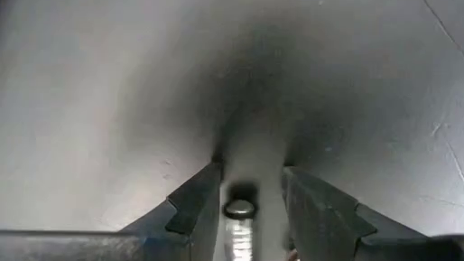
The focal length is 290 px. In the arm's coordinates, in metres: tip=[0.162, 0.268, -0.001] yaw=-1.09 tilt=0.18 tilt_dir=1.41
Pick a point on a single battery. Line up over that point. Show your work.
Single battery: pixel (241, 235)
Going straight down, the gripper lands at: (253, 179)
Offset right in the image: about -0.003 m
Offset up in the image: about -0.021 m
Image right, in the arm's axes = (cos(yaw), sin(yaw)) = (cos(-1.09), sin(-1.09)) = (0.462, -0.887)
Image up, in the arm's axes = (-sin(yaw), cos(yaw)) = (0.887, 0.462)
Move = offset right * image right + offset up * image up = -0.003 * (0.462, -0.887) + (-0.021) * (0.887, 0.462) = (-0.020, -0.007) m
New position = tip + move = (0.162, 0.268) + (-0.020, -0.007) = (0.142, 0.261) m
Distance to move = sqrt((-0.020)^2 + (-0.007)^2) = 0.021 m
Lined up to begin with (within 0.02 m)? 0.021 >= 0.02, so no
